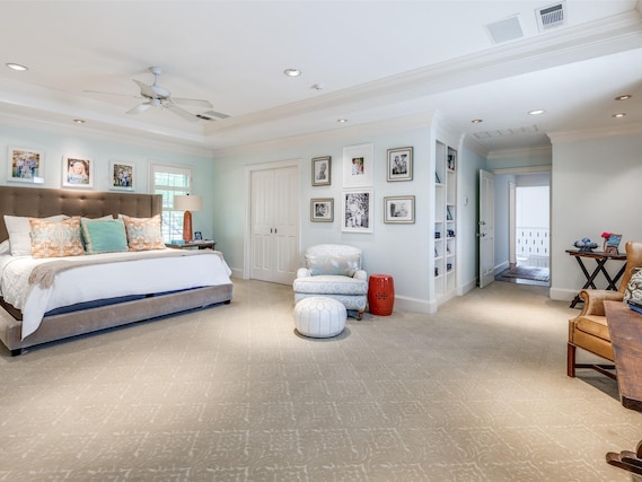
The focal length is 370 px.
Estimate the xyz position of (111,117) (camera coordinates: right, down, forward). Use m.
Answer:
(-2.96, -1.73, 5.15)

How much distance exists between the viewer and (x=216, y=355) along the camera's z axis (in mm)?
3178

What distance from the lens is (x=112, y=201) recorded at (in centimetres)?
560

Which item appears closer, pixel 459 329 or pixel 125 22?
pixel 125 22

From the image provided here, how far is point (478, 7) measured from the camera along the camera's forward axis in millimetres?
2669

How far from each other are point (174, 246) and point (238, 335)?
281 centimetres

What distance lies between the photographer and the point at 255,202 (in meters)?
6.74

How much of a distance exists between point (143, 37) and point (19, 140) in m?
3.03

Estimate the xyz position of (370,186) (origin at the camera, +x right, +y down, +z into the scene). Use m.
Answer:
(0.68, -0.75, 5.11)

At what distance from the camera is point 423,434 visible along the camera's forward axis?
2.06m

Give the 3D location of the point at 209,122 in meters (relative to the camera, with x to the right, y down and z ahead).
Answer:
(-1.80, -1.90, 5.89)

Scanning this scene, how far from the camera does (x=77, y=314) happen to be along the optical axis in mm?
3425

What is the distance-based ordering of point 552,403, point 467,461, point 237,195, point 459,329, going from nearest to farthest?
1. point 467,461
2. point 552,403
3. point 459,329
4. point 237,195

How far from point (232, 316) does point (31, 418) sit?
2.35 m

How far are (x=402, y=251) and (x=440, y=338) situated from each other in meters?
1.45

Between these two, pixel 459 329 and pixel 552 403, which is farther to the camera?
pixel 459 329

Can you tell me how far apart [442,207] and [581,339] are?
2817 mm

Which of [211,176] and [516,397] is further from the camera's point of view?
[211,176]

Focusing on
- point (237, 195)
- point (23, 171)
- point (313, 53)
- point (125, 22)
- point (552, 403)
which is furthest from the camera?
point (237, 195)

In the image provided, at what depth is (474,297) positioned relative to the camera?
572 centimetres

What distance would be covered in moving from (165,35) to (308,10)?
4.18 feet

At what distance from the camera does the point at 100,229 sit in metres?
4.73

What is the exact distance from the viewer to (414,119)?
464 cm
